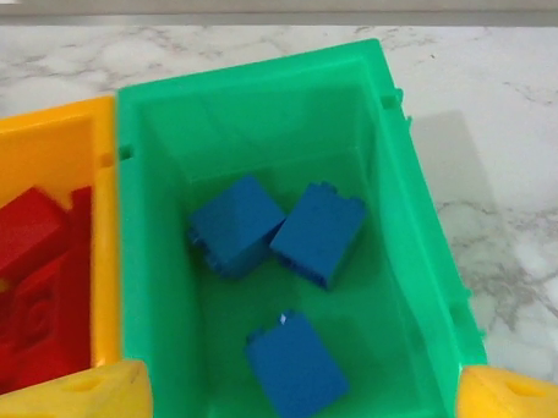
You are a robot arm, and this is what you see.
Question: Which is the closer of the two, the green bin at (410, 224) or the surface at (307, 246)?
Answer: The green bin at (410, 224)

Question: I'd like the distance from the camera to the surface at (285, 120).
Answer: Roughly 241 millimetres

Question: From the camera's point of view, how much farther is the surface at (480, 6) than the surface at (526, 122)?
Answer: Roughly 42 millimetres

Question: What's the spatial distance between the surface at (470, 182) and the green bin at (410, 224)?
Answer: Roughly 100 millimetres

